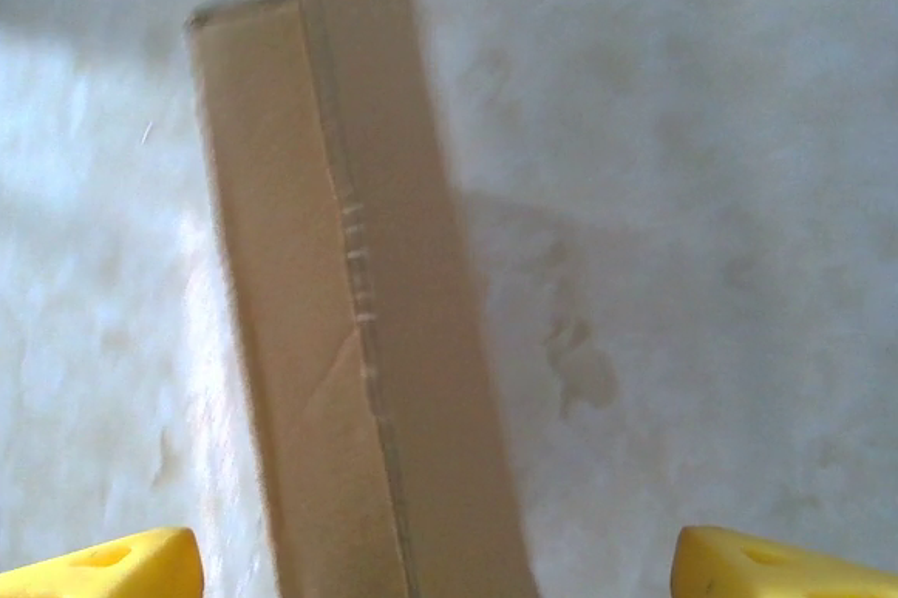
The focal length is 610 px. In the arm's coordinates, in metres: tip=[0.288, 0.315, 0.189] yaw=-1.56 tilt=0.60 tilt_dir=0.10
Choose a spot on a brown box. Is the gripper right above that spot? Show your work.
Brown box: pixel (408, 589)
Going straight down, the gripper lands at: (444, 537)
Error right in the picture ≈ -0.007 m
Error up in the picture ≈ -0.009 m
Picture right, in the arm's axes = (cos(yaw), sin(yaw)) = (cos(-1.56), sin(-1.56)) = (0.011, -1.000)
Picture up, in the arm's axes = (-sin(yaw), cos(yaw)) = (1.000, 0.011)
Move = error right * picture right + error up * picture up = -0.007 * (0.011, -1.000) + (-0.009) * (1.000, 0.011) = (-0.009, 0.007) m
Goal = tip + move = (0.288, 0.315) + (-0.009, 0.007) = (0.279, 0.322) m
Length of the move = sqrt((-0.009)^2 + 0.007^2) = 0.011 m
Lined up (within 0.02 m)? 0.011 < 0.02, so yes
